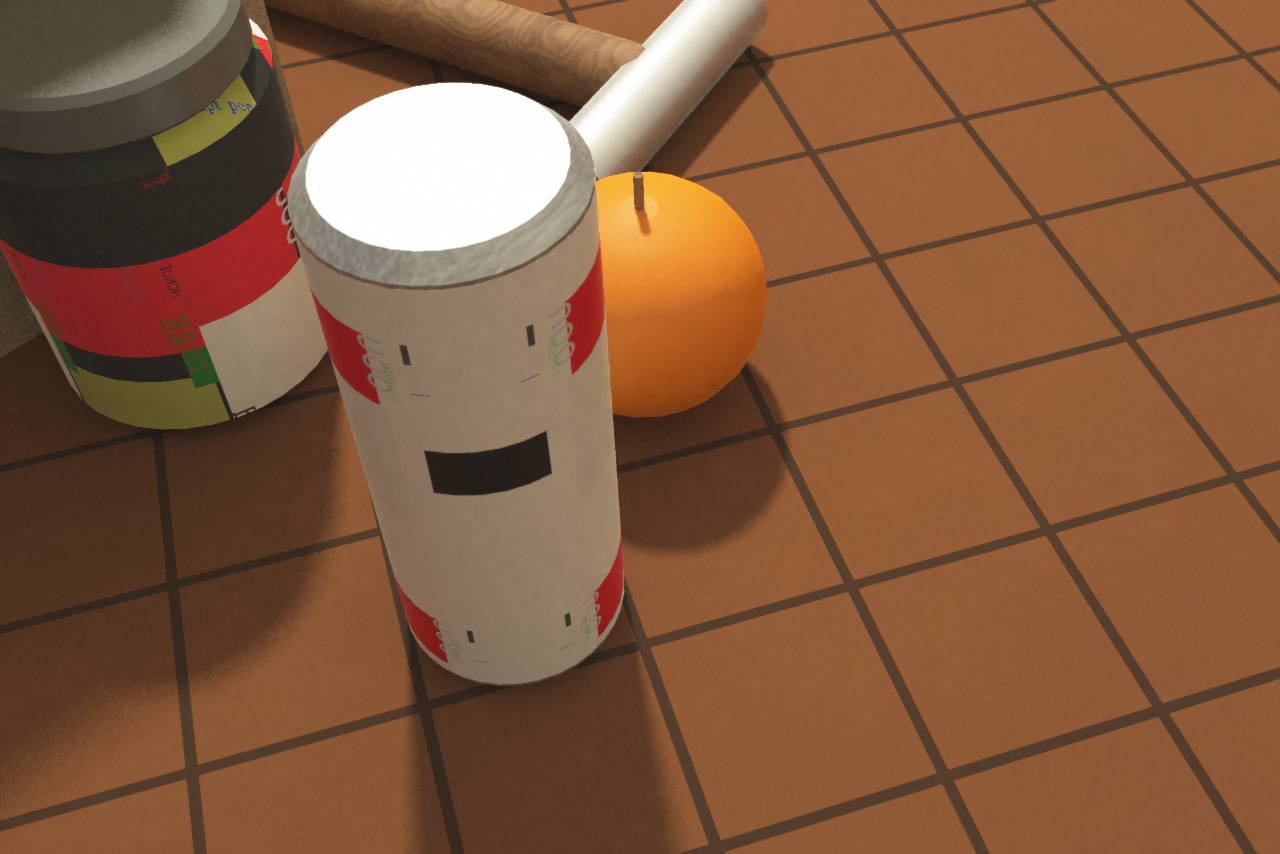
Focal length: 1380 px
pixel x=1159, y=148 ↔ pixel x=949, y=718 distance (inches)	8.8
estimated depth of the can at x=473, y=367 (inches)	9.3
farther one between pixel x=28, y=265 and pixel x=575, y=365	pixel x=28, y=265
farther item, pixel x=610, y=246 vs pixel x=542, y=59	pixel x=542, y=59
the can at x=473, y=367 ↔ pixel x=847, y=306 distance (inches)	7.4
